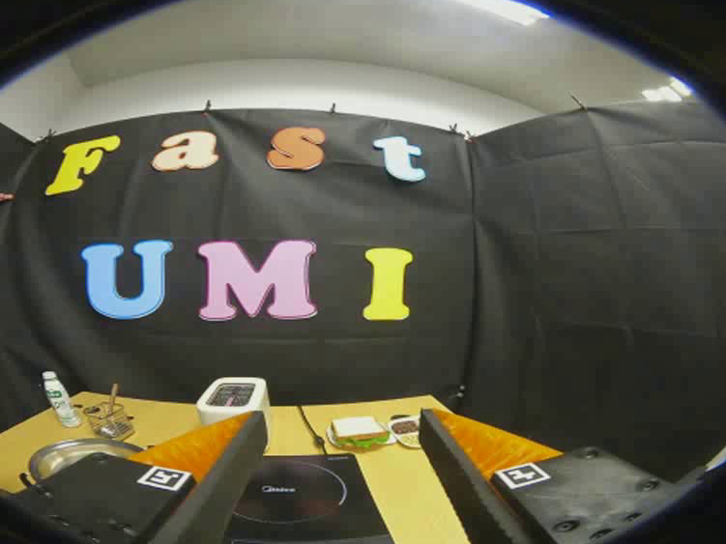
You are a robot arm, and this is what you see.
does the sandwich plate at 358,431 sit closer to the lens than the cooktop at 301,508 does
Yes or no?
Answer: no
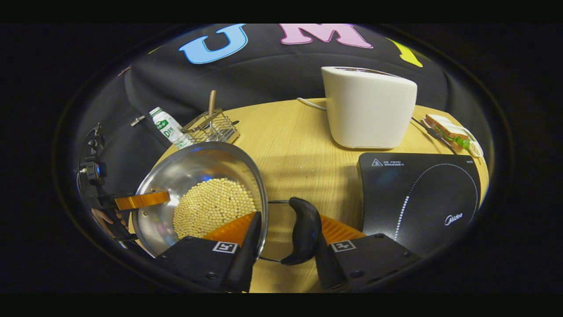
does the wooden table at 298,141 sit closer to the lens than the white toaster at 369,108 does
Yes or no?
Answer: no
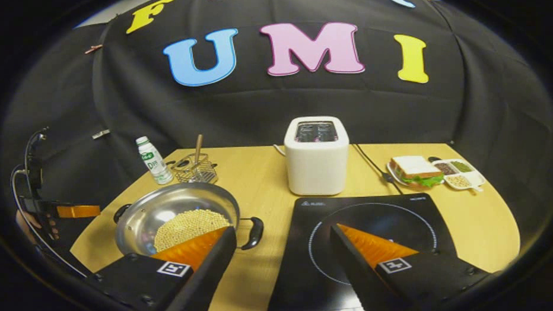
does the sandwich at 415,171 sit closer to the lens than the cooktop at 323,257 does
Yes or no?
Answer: no
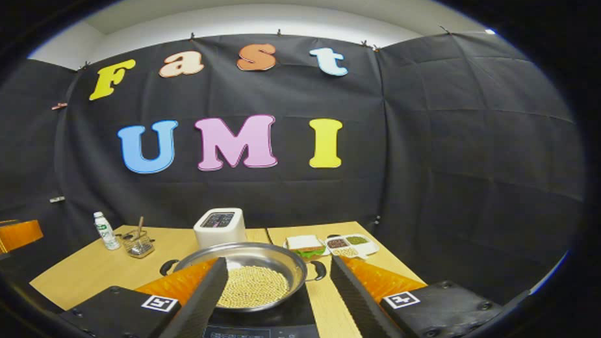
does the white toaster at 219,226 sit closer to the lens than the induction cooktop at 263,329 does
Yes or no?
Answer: no
